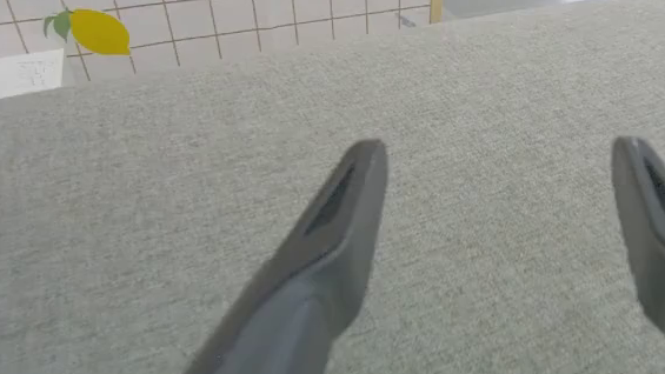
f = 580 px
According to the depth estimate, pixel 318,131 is 20.8 centimeters from the camera.
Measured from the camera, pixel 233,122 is 21.8 centimeters away.
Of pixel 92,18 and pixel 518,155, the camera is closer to pixel 518,155.
